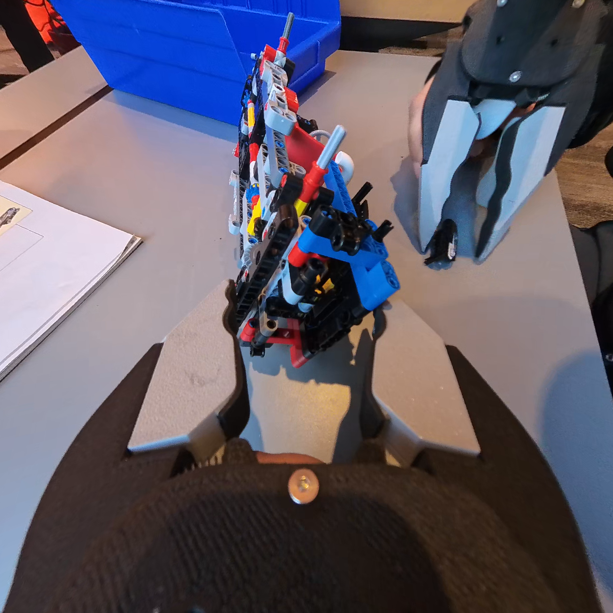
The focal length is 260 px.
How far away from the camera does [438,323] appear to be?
18.4cm

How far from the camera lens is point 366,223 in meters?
0.099

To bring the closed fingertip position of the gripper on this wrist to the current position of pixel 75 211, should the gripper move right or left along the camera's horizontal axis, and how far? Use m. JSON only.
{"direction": "left", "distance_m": 0.227}

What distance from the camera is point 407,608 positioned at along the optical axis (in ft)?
0.122

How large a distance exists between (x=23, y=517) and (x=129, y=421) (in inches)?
5.97

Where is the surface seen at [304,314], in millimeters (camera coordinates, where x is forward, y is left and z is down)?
(131, 1, 4)

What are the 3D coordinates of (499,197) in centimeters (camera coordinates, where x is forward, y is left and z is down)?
(18.7, -14.0, -7.9)

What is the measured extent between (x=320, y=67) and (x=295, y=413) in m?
0.451

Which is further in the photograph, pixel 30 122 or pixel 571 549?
pixel 30 122

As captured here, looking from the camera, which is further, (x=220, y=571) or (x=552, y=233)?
(x=552, y=233)

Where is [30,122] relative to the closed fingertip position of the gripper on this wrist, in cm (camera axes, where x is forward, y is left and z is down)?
(18.8, 36.4, -22.8)

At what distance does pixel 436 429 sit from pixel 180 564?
0.190ft

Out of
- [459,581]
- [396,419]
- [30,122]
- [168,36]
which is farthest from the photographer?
[30,122]

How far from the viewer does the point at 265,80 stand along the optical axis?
0.162 m

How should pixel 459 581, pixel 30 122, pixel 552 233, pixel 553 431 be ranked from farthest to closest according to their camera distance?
pixel 30 122 > pixel 552 233 > pixel 553 431 > pixel 459 581

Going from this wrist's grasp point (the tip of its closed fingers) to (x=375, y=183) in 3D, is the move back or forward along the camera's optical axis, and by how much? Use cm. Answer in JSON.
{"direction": "forward", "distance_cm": 10.9}

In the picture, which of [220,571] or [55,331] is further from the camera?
[55,331]

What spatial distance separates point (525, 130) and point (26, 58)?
2.721 m

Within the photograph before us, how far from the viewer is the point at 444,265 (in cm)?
20.9

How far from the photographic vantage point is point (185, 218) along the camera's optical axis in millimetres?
244

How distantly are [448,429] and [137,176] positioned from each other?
1.146 feet

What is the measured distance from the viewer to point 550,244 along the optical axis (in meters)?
0.216

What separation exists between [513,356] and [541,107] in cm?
16.3

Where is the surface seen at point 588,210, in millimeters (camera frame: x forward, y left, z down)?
(1166, -1277, -435)

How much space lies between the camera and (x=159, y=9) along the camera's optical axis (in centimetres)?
24.5

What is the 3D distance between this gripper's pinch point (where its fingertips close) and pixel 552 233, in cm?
22.8

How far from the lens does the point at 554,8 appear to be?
5.98 inches
